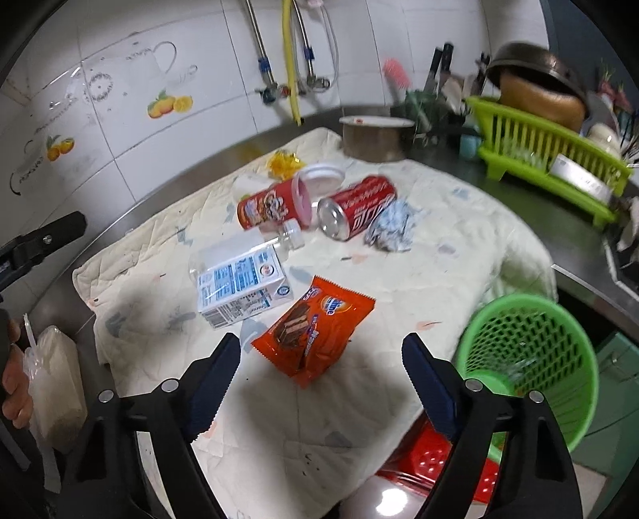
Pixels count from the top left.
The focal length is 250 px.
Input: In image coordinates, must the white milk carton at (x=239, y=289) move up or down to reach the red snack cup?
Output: up
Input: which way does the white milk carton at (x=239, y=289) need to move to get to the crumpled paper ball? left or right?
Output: right
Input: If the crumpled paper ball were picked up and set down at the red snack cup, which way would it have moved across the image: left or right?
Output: left
